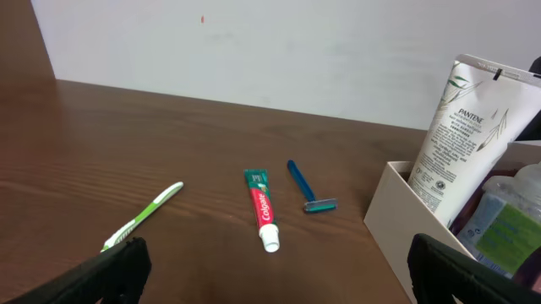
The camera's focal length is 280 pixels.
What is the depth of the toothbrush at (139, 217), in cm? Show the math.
Actual span ~ 11.8 cm
Edges: (100, 251), (181, 182)
Apparent span = sqrt((181 - 100)**2 + (251 - 182)**2) = 106 px
Distance from the camera = focal length * actual span / apparent span = 280 * 11.8 / 106 = 31.2 cm
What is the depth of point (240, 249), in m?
0.295
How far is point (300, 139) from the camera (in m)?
0.516
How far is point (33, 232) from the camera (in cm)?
28.4
